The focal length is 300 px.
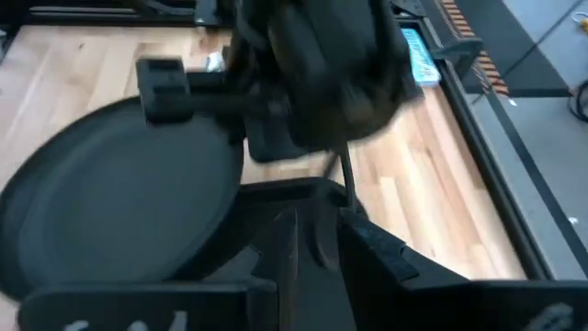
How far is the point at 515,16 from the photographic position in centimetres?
216.5

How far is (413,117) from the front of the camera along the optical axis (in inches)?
18.88

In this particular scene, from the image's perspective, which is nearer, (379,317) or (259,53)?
(379,317)

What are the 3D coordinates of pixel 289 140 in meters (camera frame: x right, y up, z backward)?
(-0.002, 0.019, -0.212)

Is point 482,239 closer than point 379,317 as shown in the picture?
No

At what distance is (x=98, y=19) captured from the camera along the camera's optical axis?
521 mm

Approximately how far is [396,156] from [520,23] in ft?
8.083

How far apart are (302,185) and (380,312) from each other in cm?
31.3

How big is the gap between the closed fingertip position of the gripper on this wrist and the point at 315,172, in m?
0.305

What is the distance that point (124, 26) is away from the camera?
53.1cm

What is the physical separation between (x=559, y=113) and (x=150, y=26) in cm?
214.0

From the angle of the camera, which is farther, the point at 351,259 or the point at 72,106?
the point at 72,106

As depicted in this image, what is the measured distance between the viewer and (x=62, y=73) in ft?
1.536

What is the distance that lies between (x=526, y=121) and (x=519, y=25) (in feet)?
3.110

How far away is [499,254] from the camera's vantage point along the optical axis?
375 millimetres

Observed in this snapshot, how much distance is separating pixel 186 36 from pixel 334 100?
0.492 m

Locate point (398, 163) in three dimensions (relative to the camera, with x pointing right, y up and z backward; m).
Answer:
(0.154, 0.006, -0.433)

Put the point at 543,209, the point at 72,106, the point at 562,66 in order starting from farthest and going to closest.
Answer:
the point at 562,66, the point at 543,209, the point at 72,106

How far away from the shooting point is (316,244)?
0.362 m

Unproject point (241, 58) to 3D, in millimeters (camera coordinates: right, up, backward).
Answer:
(-36, 78, -212)

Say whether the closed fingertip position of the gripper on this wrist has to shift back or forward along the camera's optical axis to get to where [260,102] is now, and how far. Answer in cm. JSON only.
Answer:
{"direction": "forward", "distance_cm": 11.1}

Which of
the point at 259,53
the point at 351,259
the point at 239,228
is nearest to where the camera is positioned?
the point at 351,259

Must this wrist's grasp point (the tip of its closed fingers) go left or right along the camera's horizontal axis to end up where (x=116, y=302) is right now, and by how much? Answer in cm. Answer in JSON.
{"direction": "left", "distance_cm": 3.1}

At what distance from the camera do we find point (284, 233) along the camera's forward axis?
83mm

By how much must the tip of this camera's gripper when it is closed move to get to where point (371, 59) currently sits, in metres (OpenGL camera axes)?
(0.023, 0.064, -0.017)

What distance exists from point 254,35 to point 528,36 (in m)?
2.633

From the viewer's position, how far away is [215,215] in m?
0.282
